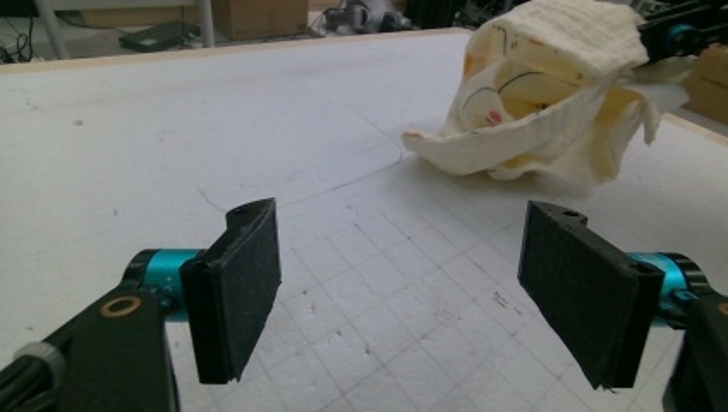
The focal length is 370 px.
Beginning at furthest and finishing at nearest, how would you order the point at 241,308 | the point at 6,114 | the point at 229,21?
the point at 229,21
the point at 6,114
the point at 241,308

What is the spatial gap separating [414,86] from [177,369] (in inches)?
12.80

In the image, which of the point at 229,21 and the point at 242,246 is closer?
the point at 242,246

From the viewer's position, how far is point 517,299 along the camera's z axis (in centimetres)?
18.9

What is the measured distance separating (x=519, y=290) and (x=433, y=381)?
0.073 meters

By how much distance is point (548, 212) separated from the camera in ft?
0.304

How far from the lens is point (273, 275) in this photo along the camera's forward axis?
0.096 metres

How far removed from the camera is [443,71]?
427 millimetres

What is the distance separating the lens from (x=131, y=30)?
6.722ft

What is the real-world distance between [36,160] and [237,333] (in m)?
0.222

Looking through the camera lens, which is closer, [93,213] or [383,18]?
[93,213]

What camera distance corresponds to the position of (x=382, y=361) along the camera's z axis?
0.504 feet

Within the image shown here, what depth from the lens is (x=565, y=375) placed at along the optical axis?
16.1 centimetres

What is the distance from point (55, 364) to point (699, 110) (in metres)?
3.265

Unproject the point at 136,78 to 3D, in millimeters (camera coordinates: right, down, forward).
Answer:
(-189, -106, 306)

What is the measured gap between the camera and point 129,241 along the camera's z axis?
0.180m

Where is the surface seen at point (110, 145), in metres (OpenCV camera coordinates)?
(-0.161, -0.039, 0.235)
